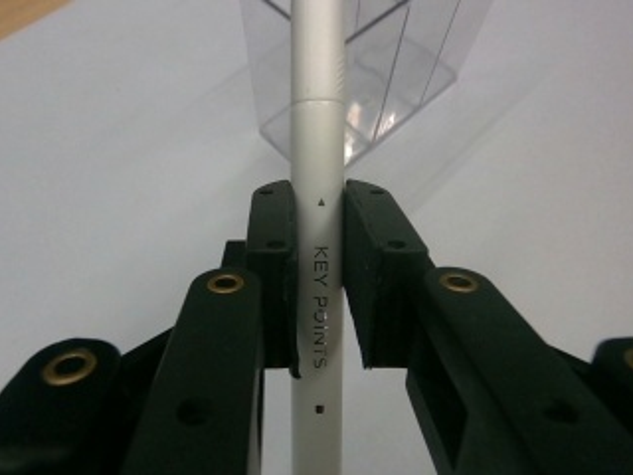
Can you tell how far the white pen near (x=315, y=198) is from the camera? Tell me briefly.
It's about 3.7 inches away.
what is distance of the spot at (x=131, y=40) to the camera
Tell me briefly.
It's about 11.8 inches away.
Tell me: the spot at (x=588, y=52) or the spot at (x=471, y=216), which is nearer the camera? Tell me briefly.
It looks like the spot at (x=471, y=216) is nearer.
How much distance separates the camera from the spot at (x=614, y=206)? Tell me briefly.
Close to 9.9 inches.
